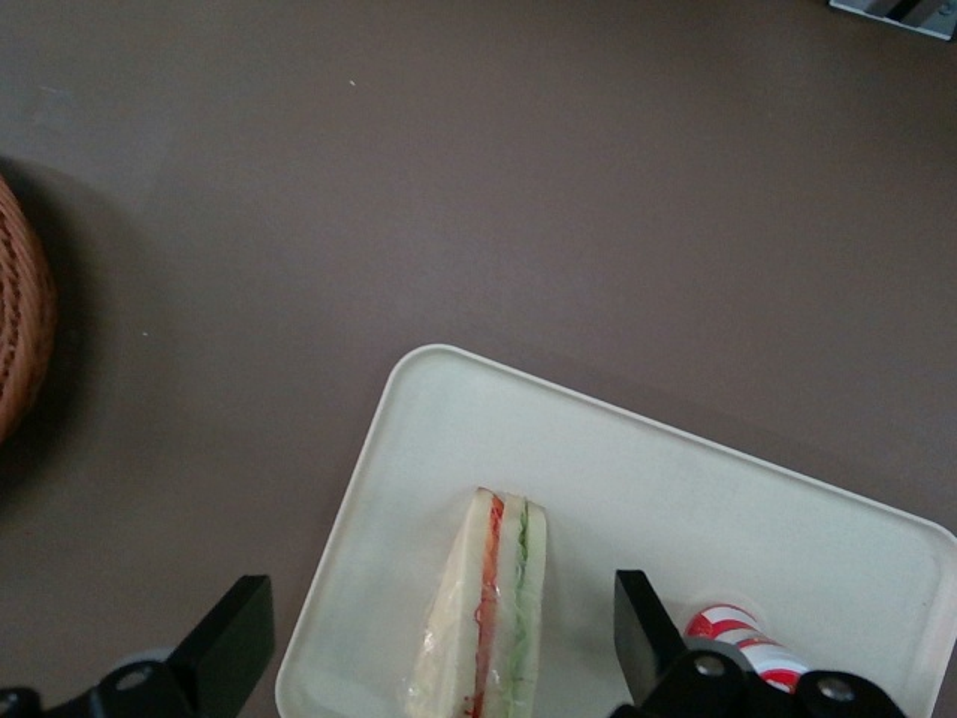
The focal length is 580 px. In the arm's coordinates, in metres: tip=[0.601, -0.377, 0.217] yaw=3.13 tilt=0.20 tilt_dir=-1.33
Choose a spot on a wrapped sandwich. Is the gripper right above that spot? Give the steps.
Wrapped sandwich: pixel (486, 621)
Spot straight below the gripper: (479, 459)
Gap right in the picture ≈ 0.006 m
Gap up in the picture ≈ -0.077 m
Picture right, in the arm's axes = (cos(yaw), sin(yaw)) = (cos(3.13), sin(3.13)) = (-1.000, 0.012)
Picture up, in the arm's axes = (-sin(yaw), cos(yaw)) = (-0.012, -1.000)
Move = gap right × picture right + gap up × picture up = 0.006 × (-1.000, 0.012) + (-0.077) × (-0.012, -1.000) = (-0.005, 0.077) m
Target = tip + move = (0.601, -0.377) + (-0.005, 0.077) = (0.596, -0.300) m
Distance to move = √((-0.005)² + 0.077²) = 0.077 m
Lined up (within 0.02 m)? 0.077 ≥ 0.02, so no
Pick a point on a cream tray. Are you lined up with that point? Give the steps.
Cream tray: pixel (673, 494)
Spot straight below the gripper: (479, 459)
Gap right in the picture ≈ 0.122 m
Gap up in the picture ≈ -0.024 m
Picture right, in the arm's axes = (cos(yaw), sin(yaw)) = (cos(3.13), sin(3.13)) = (-1.000, 0.012)
Picture up, in the arm's axes = (-sin(yaw), cos(yaw)) = (-0.012, -1.000)
Move = gap right × picture right + gap up × picture up = 0.122 × (-1.000, 0.012) + (-0.024) × (-0.012, -1.000) = (-0.122, 0.025) m
Target = tip + move = (0.601, -0.377) + (-0.122, 0.025) = (0.479, -0.352) m
Distance to move = √((-0.122)² + 0.025²) = 0.125 m
Lined up (within 0.02 m)? 0.125 ≥ 0.02, so no
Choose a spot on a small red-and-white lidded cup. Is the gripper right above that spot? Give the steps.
Small red-and-white lidded cup: pixel (733, 628)
Spot straight below the gripper: (479, 459)
Gap right in the picture ≈ 0.143 m
Gap up in the picture ≈ -0.091 m
Picture right, in the arm's axes = (cos(yaw), sin(yaw)) = (cos(3.13), sin(3.13)) = (-1.000, 0.012)
Picture up, in the arm's axes = (-sin(yaw), cos(yaw)) = (-0.012, -1.000)
Move = gap right × picture right + gap up × picture up = 0.143 × (-1.000, 0.012) + (-0.091) × (-0.012, -1.000) = (-0.142, 0.093) m
Target = tip + move = (0.601, -0.377) + (-0.142, 0.093) = (0.459, -0.284) m
Distance to move = √((-0.142)² + 0.093²) = 0.170 m
Lined up (within 0.02 m)? 0.170 ≥ 0.02, so no
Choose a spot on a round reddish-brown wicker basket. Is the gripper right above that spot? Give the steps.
Round reddish-brown wicker basket: pixel (18, 322)
Spot straight below the gripper: (479, 459)
Gap right in the picture ≈ -0.267 m
Gap up in the picture ≈ 0.087 m
Picture right, in the arm's axes = (cos(yaw), sin(yaw)) = (cos(3.13), sin(3.13)) = (-1.000, 0.012)
Picture up, in the arm's axes = (-sin(yaw), cos(yaw)) = (-0.012, -1.000)
Move = gap right × picture right + gap up × picture up = -0.267 × (-1.000, 0.012) + 0.087 × (-0.012, -1.000) = (0.266, -0.090) m
Target = tip + move = (0.601, -0.377) + (0.266, -0.090) = (0.867, -0.467) m
Distance to move = √(0.266² + (-0.090)²) = 0.281 m
Lined up (within 0.02 m)? 0.281 ≥ 0.02, so no
